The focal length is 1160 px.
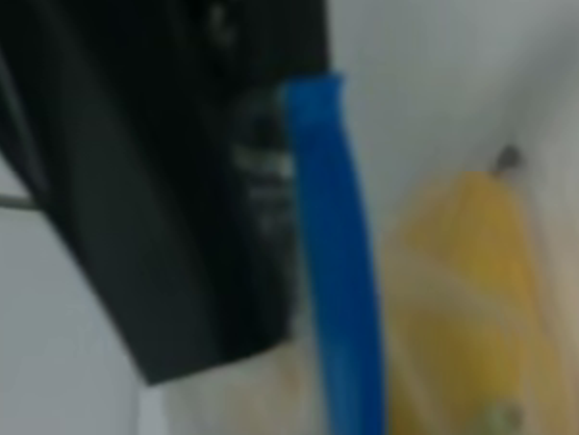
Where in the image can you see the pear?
(479, 322)

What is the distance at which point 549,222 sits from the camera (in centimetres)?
27.5

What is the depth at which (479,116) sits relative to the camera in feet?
1.020

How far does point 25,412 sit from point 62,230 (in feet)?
1.332

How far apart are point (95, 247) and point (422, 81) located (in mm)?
239

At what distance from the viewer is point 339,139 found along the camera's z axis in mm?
103

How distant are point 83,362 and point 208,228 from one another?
43.1 cm

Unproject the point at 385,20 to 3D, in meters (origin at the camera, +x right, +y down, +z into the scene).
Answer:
(0.030, -0.062, 0.374)

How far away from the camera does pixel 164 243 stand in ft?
0.361

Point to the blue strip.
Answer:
[329,380]

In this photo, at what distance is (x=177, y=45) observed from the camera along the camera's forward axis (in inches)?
4.19

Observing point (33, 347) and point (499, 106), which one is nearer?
point (499, 106)

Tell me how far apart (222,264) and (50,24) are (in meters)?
0.027

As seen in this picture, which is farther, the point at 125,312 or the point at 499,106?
the point at 499,106

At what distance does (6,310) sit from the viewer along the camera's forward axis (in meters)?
0.514

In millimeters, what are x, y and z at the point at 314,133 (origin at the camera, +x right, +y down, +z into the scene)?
(2, -7, 103)

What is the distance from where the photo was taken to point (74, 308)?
1.739 feet

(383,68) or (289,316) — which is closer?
(289,316)

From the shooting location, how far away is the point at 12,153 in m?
0.120
